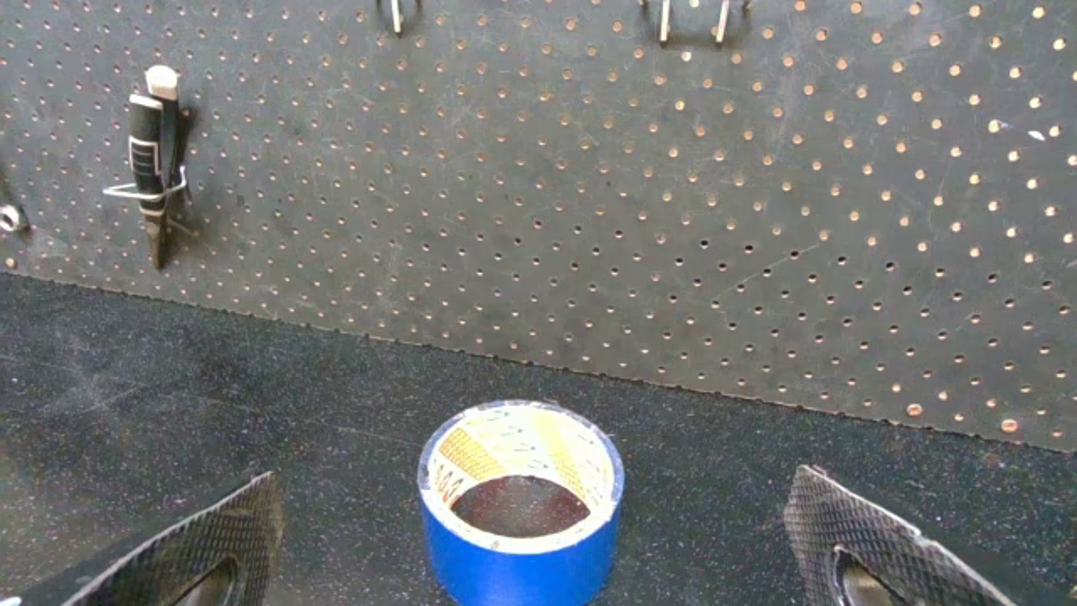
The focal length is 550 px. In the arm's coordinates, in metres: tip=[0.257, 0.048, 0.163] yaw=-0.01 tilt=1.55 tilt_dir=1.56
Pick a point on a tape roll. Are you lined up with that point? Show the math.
Tape roll: pixel (517, 547)
Going straight down, the gripper lands: below the image
Gap right in the image ≈ -0.005 m
Gap up in the image ≈ 0.062 m
Image right, in the arm's axes = (cos(yaw), sin(yaw)) = (cos(-0.01), sin(-0.01)) = (1.000, -0.010)
Image up, in the arm's axes = (-sin(yaw), cos(yaw)) = (0.010, 1.000)
Move = gap right * image right + gap up * image up = -0.005 * (1.000, -0.010) + 0.062 * (0.010, 1.000) = (-0.004, 0.062) m
New position = tip + move = (0.257, 0.048) + (-0.004, 0.062) = (0.253, 0.110) m
Length of the move = sqrt((-0.004)^2 + 0.062^2) = 0.062 m
Lined up (within 0.02 m)? 0.062 >= 0.02, so no
